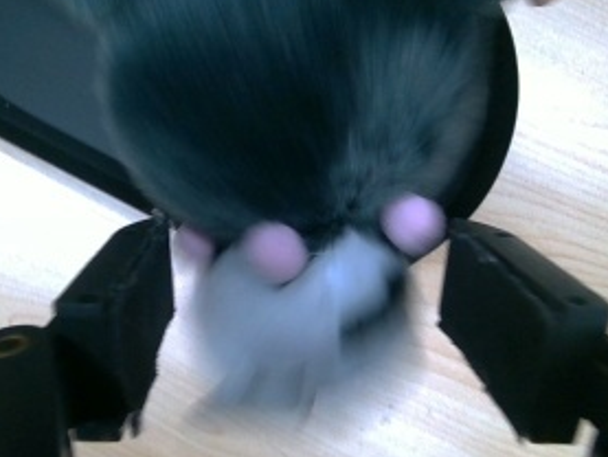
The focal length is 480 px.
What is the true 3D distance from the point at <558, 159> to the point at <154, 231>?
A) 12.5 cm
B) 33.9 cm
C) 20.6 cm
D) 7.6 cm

C)

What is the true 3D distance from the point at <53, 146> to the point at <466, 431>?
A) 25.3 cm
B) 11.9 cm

A)

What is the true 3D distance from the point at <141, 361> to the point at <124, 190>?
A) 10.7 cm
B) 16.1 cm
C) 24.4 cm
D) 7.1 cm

B)

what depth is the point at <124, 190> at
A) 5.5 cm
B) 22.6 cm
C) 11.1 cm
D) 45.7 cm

B)

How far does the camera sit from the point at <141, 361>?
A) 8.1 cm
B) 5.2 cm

A)

